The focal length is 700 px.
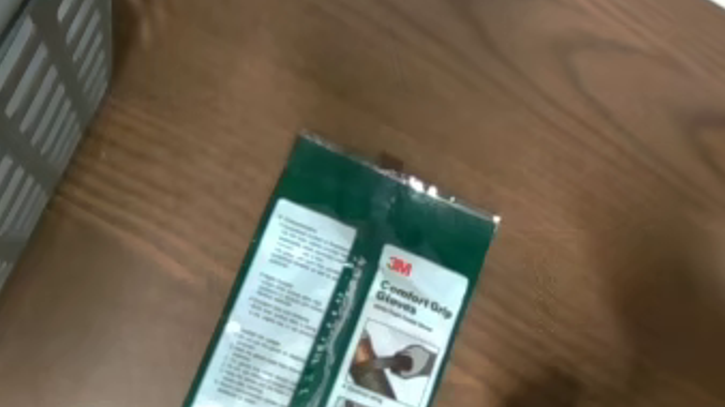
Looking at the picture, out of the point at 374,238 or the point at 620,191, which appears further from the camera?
the point at 620,191

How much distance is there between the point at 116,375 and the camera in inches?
15.60

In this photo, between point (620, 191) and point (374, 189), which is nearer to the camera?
point (374, 189)

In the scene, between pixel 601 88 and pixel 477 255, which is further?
pixel 601 88

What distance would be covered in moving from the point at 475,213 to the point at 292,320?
0.448ft

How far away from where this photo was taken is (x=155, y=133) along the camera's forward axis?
0.42m

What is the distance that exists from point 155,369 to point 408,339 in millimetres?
148

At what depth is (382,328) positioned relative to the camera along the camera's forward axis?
1.369 ft

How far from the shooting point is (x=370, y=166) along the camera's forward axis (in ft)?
1.45

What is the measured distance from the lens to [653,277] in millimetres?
477

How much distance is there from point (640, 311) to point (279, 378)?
0.818 ft

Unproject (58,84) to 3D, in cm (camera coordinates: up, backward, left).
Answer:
(4.6, -27.6, 11.8)

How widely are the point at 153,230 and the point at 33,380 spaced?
103 mm

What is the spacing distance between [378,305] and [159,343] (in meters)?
0.13

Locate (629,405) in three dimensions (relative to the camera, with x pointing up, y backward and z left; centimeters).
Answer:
(-13.6, -45.8, -17.9)

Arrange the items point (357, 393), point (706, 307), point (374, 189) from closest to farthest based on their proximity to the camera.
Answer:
point (357, 393)
point (374, 189)
point (706, 307)

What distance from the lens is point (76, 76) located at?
0.970 ft

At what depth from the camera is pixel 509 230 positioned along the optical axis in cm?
46.0

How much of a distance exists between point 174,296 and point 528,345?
0.23 meters

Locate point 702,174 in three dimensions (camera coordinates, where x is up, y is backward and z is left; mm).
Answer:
(21, -499, -249)

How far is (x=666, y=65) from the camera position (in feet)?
1.67

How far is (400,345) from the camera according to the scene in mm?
418

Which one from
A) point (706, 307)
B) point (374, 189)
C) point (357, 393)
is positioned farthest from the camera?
point (706, 307)
